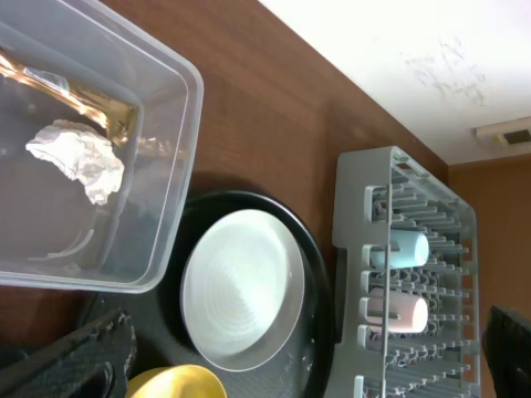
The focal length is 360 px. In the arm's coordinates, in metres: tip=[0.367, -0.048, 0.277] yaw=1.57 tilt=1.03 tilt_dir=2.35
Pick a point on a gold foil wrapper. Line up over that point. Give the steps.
Gold foil wrapper: at (105, 111)
Where the gripper would land: (63, 289)
Error right in the picture: about 0.030 m
Error up in the picture: about 0.145 m
Picture right, in the arm's axes = (cos(yaw), sin(yaw)) = (cos(1.57), sin(1.57)) = (0.001, 1.000)
Picture up, in the arm's axes = (-sin(yaw), cos(yaw)) = (-1.000, 0.001)
Move = error right * picture right + error up * picture up = 0.030 * (0.001, 1.000) + 0.145 * (-1.000, 0.001) = (-0.145, 0.030) m
Target = tip + move = (0.367, -0.048) + (-0.145, 0.030) = (0.222, -0.018) m
Distance to move = sqrt((-0.145)^2 + 0.030^2) = 0.148 m
Lined up before moving (within 0.02 m)? 0.148 >= 0.02, so no
